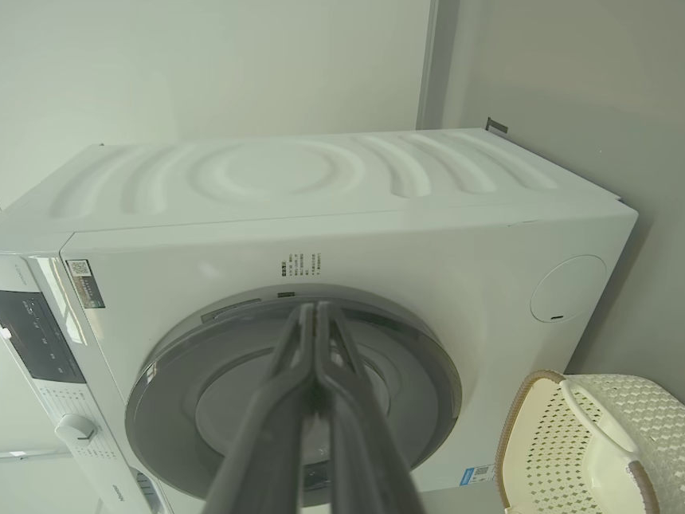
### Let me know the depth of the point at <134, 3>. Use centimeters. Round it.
73 centimeters

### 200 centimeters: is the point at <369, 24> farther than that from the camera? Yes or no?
No

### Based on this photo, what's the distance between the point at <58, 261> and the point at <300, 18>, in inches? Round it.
27 inches

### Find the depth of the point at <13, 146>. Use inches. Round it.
32 inches

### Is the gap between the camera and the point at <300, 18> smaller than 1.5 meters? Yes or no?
Yes

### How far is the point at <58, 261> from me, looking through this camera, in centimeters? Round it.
33 centimeters

